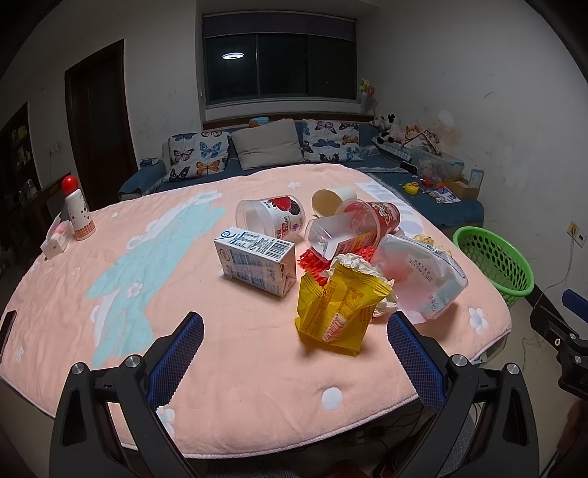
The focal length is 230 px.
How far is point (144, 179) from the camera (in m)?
1.37
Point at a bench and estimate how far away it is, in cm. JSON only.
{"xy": [228, 353], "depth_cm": 22.6}
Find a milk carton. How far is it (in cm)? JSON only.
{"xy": [255, 259], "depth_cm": 27.4}
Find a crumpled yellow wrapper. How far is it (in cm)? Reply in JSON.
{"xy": [338, 309], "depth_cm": 21.4}
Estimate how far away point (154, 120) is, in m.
1.65
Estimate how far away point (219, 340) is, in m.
0.24
